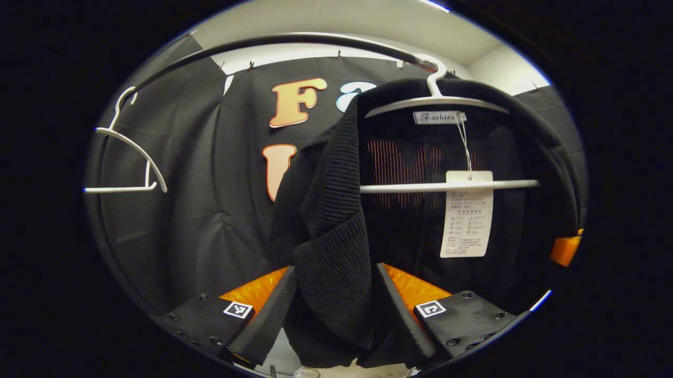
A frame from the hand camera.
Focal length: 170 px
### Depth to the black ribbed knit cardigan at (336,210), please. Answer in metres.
The camera is 0.118m from the black ribbed knit cardigan at (336,210).

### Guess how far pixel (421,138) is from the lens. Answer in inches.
5.1in.

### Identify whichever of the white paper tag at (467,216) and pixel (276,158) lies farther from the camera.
Pixel (276,158) sits farther back.

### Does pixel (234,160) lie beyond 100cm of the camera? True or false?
false

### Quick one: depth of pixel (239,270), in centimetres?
About 63.6cm from the camera.

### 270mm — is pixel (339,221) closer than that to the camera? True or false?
true

